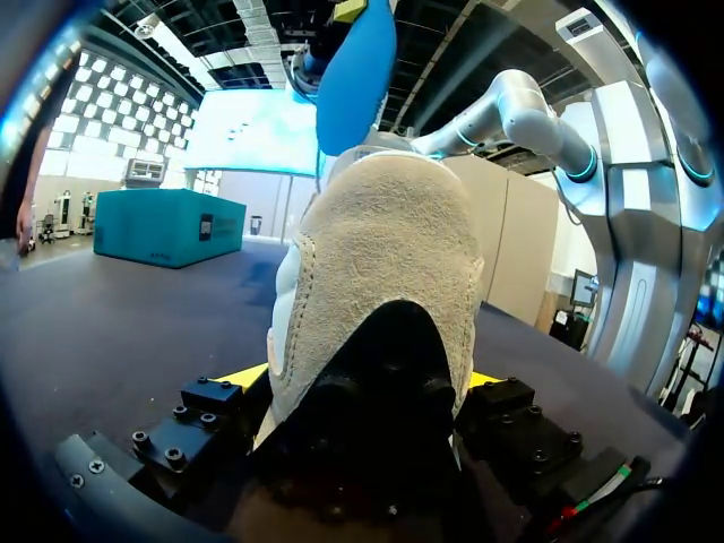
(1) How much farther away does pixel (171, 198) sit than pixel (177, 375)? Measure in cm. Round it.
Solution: 19 cm more distance.
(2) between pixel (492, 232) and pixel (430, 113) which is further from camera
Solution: Pixel (430, 113).
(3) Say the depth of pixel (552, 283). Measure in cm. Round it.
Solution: The camera is 218 cm from pixel (552, 283).
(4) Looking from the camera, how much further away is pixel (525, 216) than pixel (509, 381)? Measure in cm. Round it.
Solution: That's about 202 cm.
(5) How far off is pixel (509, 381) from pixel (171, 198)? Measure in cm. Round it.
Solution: About 47 cm apart.
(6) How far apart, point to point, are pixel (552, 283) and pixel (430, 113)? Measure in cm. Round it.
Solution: Straight line: 391 cm.
